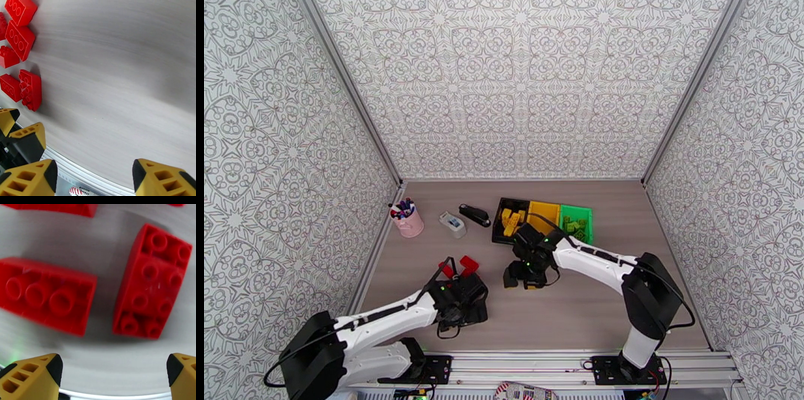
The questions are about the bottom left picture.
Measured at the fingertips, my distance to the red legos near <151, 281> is 0.06 m.
